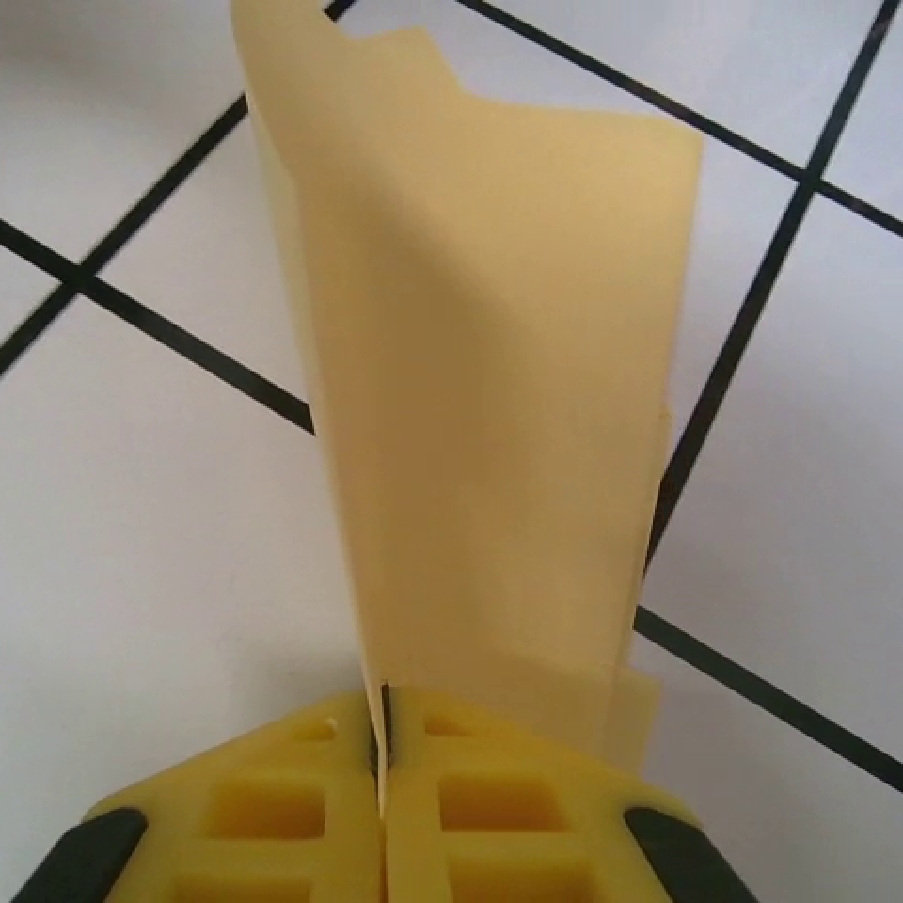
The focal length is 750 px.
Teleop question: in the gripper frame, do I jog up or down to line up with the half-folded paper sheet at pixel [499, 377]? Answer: For pointing at the half-folded paper sheet at pixel [499, 377], the required vertical shift in gripper coordinates is up.
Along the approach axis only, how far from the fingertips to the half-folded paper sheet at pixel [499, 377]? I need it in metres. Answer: Something like 0.047 m.
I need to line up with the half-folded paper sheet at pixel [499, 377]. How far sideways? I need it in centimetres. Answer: Roughly 2.0 cm to the right for the half-folded paper sheet at pixel [499, 377].
